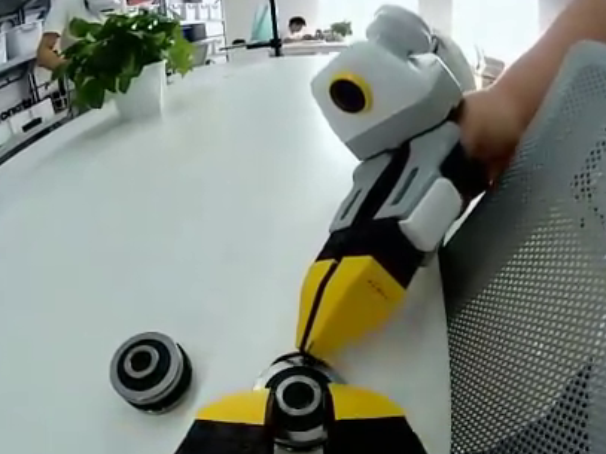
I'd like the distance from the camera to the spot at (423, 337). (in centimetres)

15.7

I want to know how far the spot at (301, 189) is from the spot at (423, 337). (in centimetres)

18.3

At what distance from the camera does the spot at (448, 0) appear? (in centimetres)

366.7

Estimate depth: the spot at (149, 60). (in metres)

0.594

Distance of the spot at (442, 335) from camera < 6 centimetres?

no

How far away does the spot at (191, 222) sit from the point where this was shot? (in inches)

10.5

